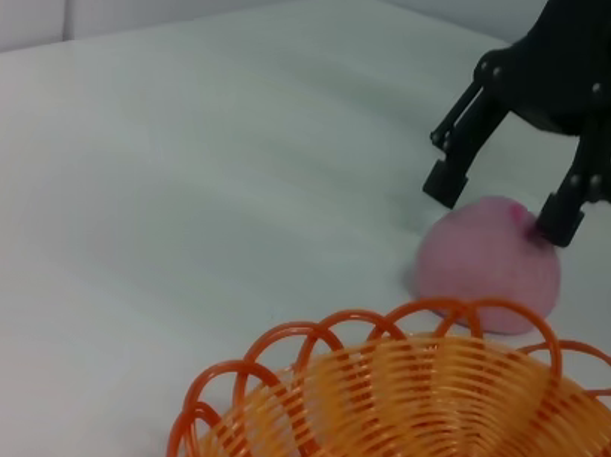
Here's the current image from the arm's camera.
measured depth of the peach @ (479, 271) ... 36 centimetres
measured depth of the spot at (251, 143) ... 51 centimetres
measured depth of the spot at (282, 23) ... 75 centimetres
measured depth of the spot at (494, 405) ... 31 centimetres
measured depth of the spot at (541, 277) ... 36 centimetres
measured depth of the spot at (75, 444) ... 28 centimetres
